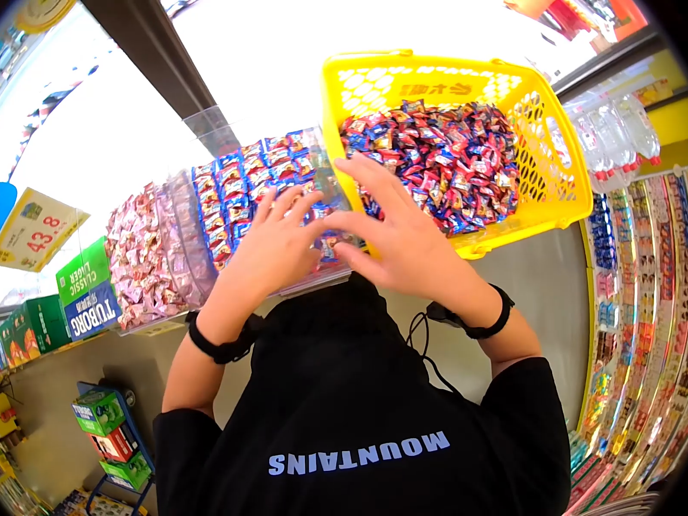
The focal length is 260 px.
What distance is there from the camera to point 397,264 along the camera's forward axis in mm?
229

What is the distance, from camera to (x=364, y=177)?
22.6cm

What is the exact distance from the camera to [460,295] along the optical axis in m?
0.250

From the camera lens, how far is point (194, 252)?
0.416 meters

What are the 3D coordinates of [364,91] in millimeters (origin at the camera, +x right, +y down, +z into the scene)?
(36, -270, 366)

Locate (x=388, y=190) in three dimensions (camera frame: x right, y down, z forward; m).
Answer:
(0.040, -0.060, 0.226)

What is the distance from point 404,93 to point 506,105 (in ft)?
0.895

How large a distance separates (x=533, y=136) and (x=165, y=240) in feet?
2.542

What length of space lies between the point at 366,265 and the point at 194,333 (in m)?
0.216

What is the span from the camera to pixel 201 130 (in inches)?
17.20

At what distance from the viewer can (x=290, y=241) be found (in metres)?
0.293

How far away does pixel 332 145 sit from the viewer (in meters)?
0.274

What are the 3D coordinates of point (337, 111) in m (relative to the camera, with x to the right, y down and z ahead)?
(-0.009, -0.250, 0.400)

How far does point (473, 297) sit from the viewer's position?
25.9 centimetres

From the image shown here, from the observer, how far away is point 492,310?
27.3 centimetres
